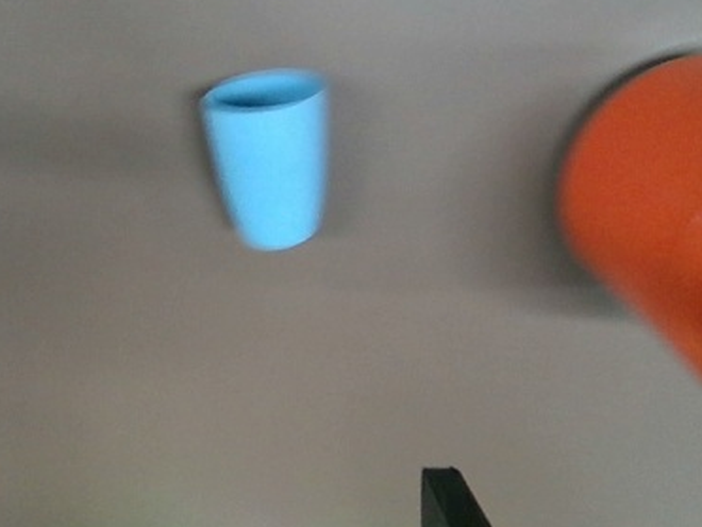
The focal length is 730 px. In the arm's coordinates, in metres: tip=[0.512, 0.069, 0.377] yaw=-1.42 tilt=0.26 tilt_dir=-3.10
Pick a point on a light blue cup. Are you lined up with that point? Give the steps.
Light blue cup: at (265, 118)
Spot straight below the gripper: (246, 123)
Error right in the picture ≈ 0.012 m
Error up in the picture ≈ 0.004 m
Picture right, in the arm's axes = (cos(yaw), sin(yaw)) = (cos(-1.42), sin(-1.42)) = (0.150, -0.989)
Picture up, in the arm's axes = (-sin(yaw), cos(yaw)) = (0.989, 0.150)
Move = error right × picture right + error up × picture up = 0.012 × (0.150, -0.989) + 0.004 × (0.989, 0.150) = (0.006, -0.011) m
Goal = tip + move = (0.512, 0.069) + (0.006, -0.011) = (0.518, 0.058) m
Distance to move = √(0.006² + (-0.011)²) = 0.013 m
Lined up (within 0.02 m)? 0.013 < 0.02, so yes
